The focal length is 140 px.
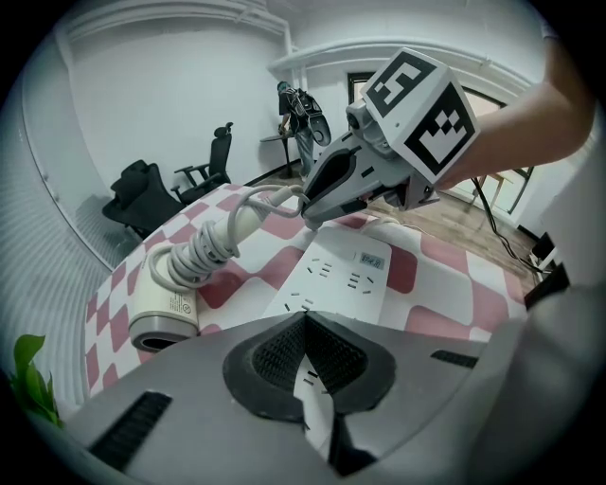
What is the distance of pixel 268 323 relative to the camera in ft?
0.283

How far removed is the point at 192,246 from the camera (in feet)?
0.421

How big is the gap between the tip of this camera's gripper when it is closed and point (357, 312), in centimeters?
4.2

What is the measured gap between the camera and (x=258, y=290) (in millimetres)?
167

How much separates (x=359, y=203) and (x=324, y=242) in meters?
0.057

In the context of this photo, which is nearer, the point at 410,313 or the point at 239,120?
the point at 410,313

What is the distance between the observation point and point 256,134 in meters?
2.123

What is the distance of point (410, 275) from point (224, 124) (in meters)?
2.703

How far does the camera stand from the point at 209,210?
32.4cm

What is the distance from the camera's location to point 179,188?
4.903 feet

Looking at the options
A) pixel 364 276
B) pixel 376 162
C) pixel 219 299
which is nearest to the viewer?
pixel 376 162

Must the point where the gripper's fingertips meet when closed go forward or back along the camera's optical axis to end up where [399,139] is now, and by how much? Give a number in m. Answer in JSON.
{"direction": "back", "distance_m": 0.038}

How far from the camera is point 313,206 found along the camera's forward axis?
0.540 ft

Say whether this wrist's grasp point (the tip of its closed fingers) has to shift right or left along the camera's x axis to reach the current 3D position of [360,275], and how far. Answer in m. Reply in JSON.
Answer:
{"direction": "right", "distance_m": 0.046}

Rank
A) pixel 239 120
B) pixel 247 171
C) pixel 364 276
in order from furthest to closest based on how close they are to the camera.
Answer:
pixel 247 171
pixel 239 120
pixel 364 276

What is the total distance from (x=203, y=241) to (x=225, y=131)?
2024mm

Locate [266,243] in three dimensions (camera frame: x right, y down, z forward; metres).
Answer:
(-0.062, 0.002, 0.221)

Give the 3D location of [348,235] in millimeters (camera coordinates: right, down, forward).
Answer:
(52, -9, 167)

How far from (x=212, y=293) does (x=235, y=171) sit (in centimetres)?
260.7

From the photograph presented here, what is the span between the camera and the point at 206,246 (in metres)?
0.131

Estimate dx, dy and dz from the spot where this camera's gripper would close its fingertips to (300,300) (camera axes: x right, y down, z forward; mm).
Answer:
(-13, 0, 16)

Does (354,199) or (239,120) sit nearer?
(354,199)

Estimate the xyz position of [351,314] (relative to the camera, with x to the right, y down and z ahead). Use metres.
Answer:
(0.042, 0.065, 0.118)

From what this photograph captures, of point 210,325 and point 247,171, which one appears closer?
point 210,325

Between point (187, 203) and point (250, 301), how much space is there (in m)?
1.777

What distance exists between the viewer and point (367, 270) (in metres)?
0.137

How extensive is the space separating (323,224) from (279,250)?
8.6cm
